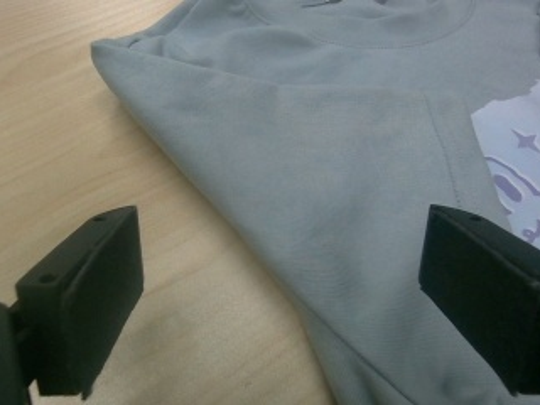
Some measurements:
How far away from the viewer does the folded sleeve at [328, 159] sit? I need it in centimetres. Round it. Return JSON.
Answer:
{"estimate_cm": 15}
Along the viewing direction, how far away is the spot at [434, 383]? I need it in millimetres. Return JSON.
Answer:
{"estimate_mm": 110}
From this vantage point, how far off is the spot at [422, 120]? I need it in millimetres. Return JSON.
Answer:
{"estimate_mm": 169}
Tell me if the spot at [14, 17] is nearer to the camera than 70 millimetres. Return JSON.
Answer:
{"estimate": false}
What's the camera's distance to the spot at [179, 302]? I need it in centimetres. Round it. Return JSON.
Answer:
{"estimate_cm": 12}
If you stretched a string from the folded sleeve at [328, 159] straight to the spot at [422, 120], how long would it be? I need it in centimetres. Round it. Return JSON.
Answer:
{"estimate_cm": 5}
